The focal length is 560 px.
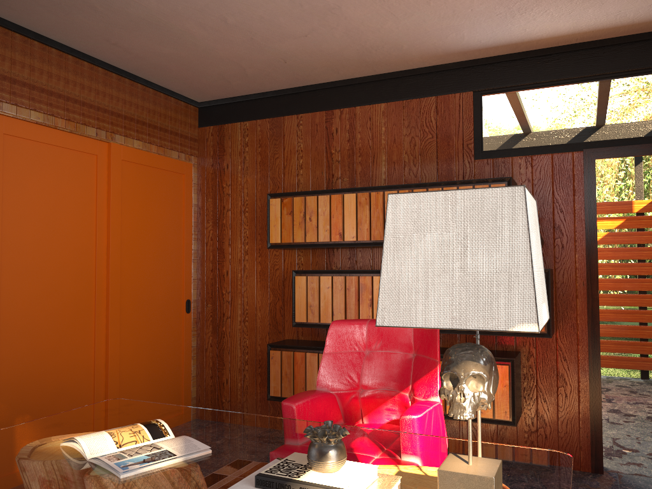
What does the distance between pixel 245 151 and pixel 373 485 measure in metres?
3.40

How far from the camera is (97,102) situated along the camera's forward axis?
367cm

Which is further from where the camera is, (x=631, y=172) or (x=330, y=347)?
(x=631, y=172)

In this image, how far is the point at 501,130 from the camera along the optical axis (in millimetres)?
3651

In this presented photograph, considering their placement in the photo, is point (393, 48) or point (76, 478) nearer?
point (76, 478)

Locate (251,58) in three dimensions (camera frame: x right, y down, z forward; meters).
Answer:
(-0.48, -1.21, 3.66)

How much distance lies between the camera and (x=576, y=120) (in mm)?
3467

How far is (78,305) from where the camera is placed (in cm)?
356

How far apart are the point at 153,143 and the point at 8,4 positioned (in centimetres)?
138

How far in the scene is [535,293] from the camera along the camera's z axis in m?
1.03

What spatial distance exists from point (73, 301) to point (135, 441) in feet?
6.45

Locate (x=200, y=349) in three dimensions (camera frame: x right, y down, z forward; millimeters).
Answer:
(-1006, 842, 4541)

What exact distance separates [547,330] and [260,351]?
211cm

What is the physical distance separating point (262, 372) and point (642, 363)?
14.1 feet

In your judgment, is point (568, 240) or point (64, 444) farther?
point (568, 240)

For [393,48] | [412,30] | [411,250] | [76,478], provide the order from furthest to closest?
[393,48] → [412,30] → [76,478] → [411,250]

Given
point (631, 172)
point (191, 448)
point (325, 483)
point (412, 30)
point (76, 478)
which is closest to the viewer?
point (325, 483)

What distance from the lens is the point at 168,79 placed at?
13.3ft

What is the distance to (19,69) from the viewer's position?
125 inches

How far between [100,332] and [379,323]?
3.04m

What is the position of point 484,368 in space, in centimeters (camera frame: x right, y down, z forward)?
(34, 26, 119)

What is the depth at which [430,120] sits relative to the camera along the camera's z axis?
3.83 m

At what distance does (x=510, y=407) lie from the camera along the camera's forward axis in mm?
3265
